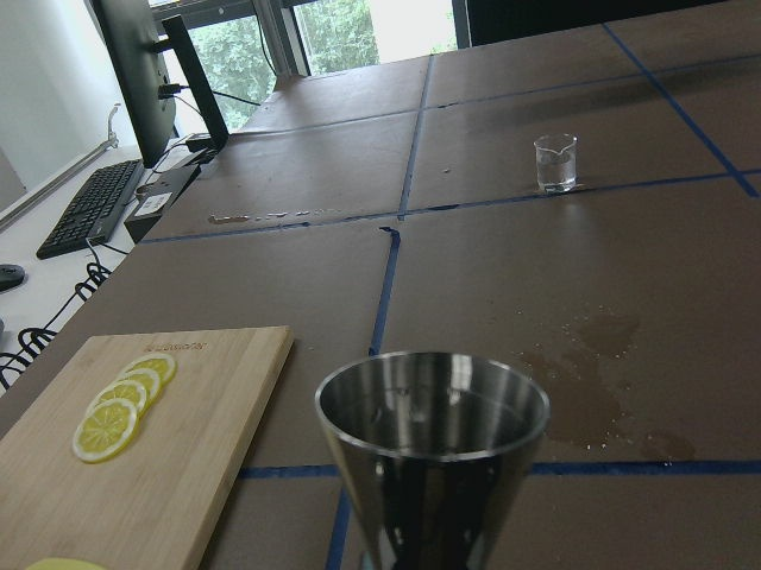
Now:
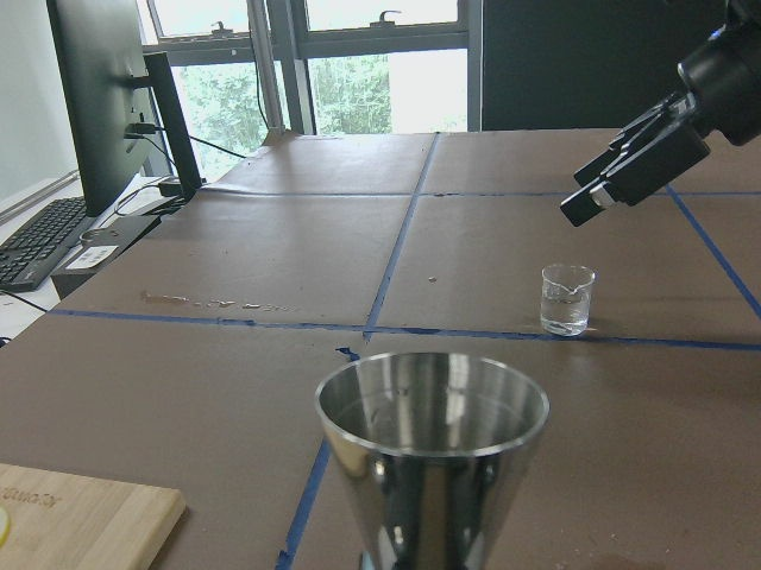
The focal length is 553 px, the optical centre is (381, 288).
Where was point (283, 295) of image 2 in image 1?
[326, 201]
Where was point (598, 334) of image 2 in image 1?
[585, 187]
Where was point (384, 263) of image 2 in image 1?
[404, 165]
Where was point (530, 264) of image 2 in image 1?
[527, 147]
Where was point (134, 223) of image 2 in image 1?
[179, 174]
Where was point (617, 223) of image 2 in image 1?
[599, 104]
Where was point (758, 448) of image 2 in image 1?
[707, 239]
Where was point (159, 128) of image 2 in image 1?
[185, 86]
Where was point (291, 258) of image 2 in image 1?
[325, 174]
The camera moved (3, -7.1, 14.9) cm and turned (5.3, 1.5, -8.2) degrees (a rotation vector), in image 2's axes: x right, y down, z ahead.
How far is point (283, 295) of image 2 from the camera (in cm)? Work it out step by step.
Same point in image 1: (326, 201)
Lens distortion: small
Without the rotation = (326, 201) rotated by (-5.3, -1.5, 8.2) degrees = (321, 245)
Shift in y = 245 - 295 = -50 px
Pixels from centre = 245 - 288 = -43 px
Depth = (focal length · move down - pixels from centre · move ahead) / shift = (553 · (-7.1) - (-43) · 14.9) / (-50) = (-3926.3 - (-640.7)) / (-50) = -3285.6 / (-50) = 65.7 cm
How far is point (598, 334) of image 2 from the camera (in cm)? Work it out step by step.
Same point in image 1: (585, 187)
Lens distortion: small
Without the rotation = (585, 187) rotated by (-5.3, -1.5, 8.2) degrees = (575, 268)
Shift in y = 268 - 334 = -66 px
Pixels from centre = 268 - 288 = -20 px
Depth = (focal length · move down - pixels from centre · move ahead) / shift = (553 · (-7.1) - (-20) · 14.9) / (-66) = (-3926.3 - (-298)) / (-66) = -3628.3 / (-66) = 55.0 cm
